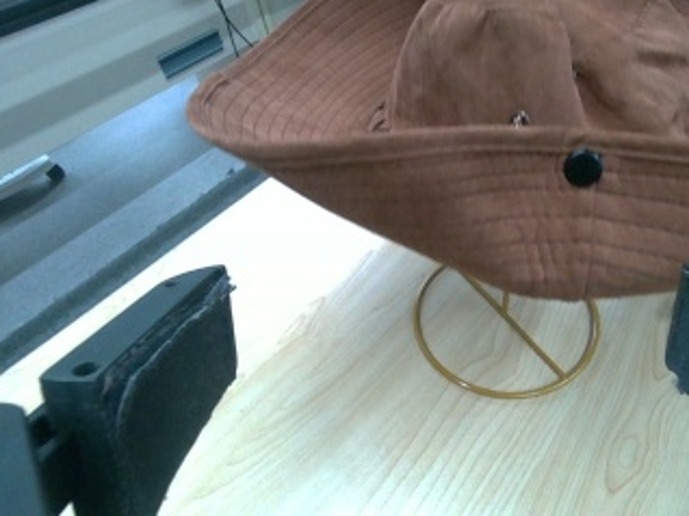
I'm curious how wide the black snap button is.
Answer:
1.2 centimeters
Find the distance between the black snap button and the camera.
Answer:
16.1 centimeters
